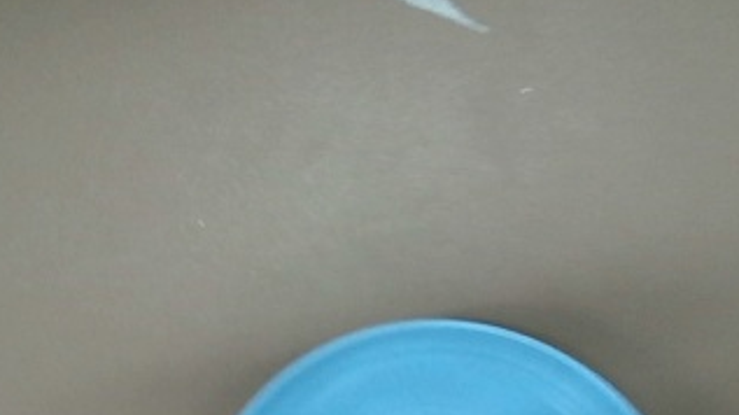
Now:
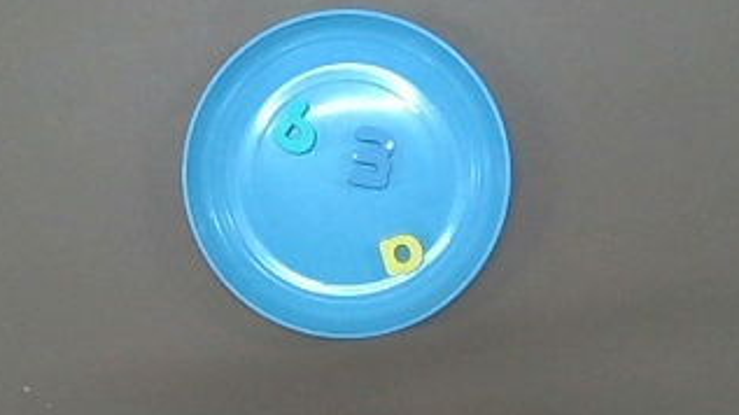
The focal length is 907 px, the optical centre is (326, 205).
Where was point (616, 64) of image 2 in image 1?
out of view
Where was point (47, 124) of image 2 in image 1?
out of view
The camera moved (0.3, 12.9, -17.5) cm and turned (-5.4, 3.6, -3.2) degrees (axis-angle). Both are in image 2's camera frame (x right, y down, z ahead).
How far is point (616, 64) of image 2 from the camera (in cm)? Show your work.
Same point in image 1: out of view, so can't triangulate
Depth ~ 55.8 cm
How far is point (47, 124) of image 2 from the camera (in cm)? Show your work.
Same point in image 1: out of view, so can't triangulate
Depth ~ 57.3 cm
